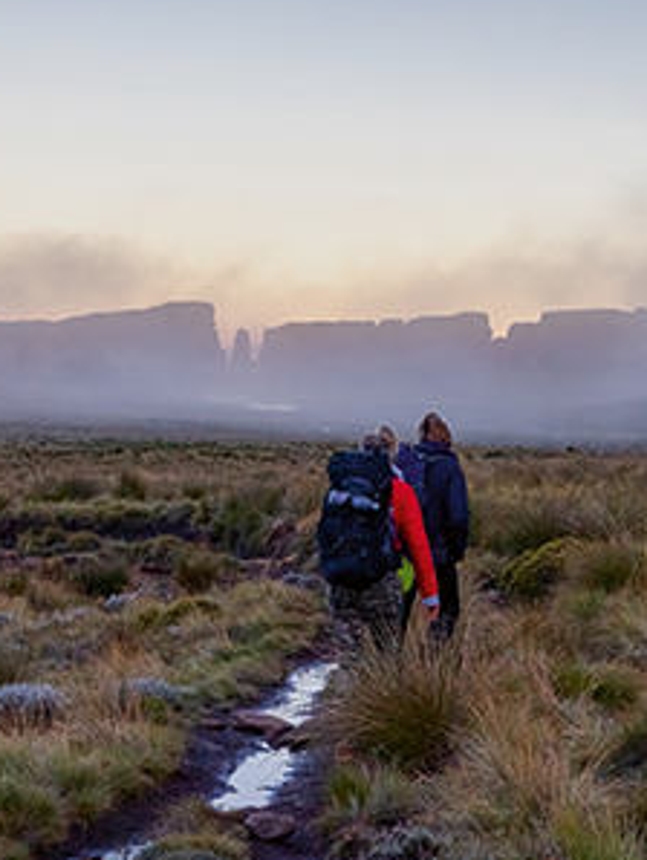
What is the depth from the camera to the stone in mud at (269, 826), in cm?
709.6
